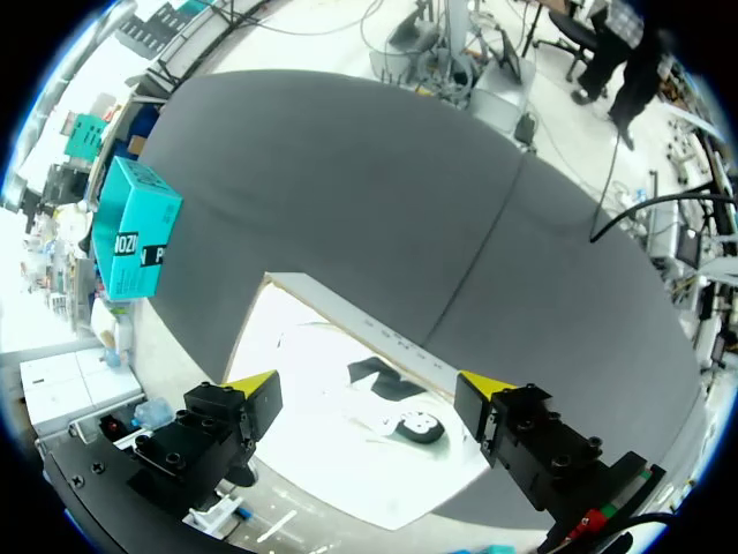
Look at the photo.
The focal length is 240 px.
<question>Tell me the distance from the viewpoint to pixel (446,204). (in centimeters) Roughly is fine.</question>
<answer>33 cm</answer>
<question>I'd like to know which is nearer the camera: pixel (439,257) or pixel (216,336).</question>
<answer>Pixel (439,257)</answer>
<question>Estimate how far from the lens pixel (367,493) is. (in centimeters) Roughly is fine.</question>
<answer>26 cm</answer>
